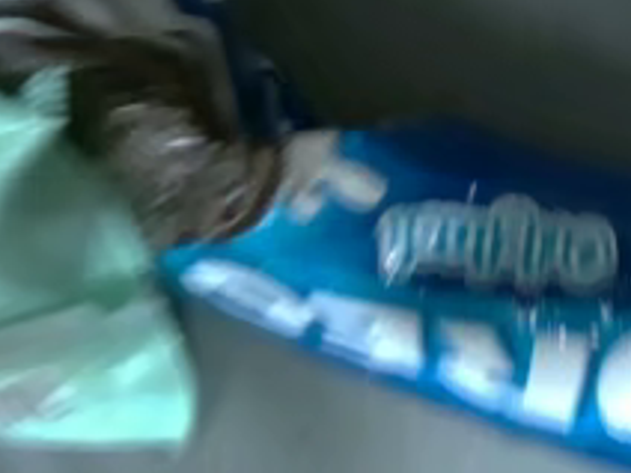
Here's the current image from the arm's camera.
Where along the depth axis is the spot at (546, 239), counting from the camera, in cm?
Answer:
13.8
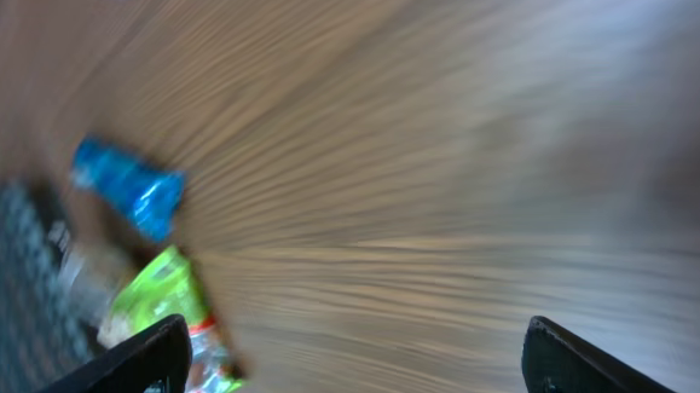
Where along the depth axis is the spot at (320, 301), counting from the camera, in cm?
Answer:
28.9
